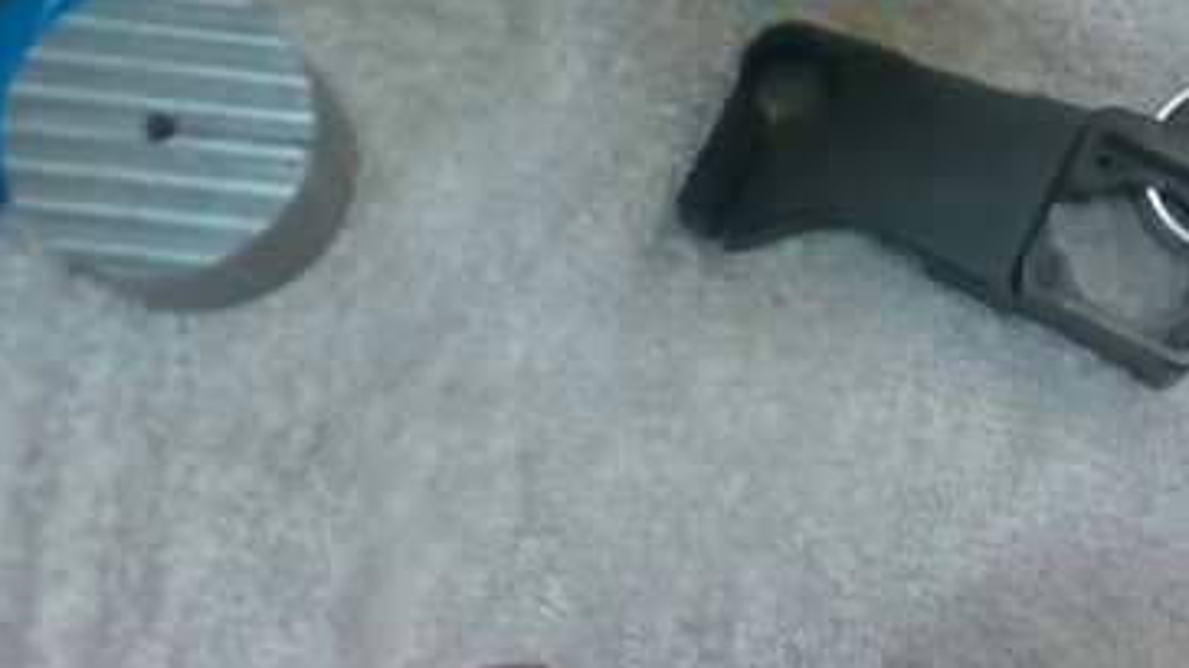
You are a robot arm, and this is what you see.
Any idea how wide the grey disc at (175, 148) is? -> 5.5 cm
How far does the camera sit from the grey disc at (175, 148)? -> 31.7 cm
